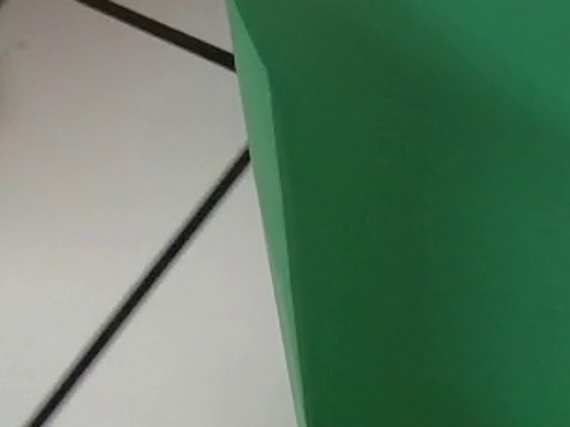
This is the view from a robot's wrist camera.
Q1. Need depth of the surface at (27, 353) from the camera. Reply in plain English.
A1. The surface at (27, 353) sits 14.6 cm from the camera.

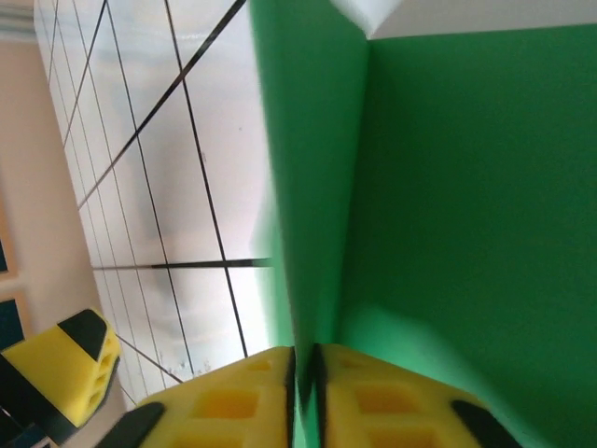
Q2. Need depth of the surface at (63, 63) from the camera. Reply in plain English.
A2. The surface at (63, 63) sits 44.4 cm from the camera.

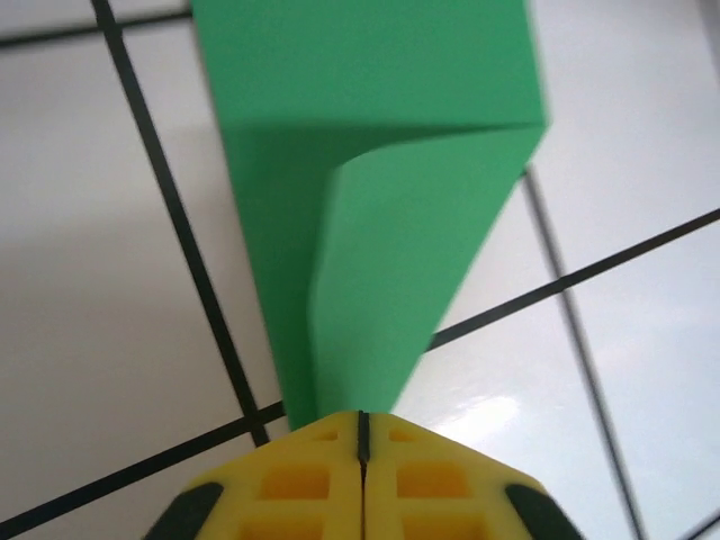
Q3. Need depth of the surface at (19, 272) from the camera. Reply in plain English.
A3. The surface at (19, 272) sits 9.7 cm from the camera.

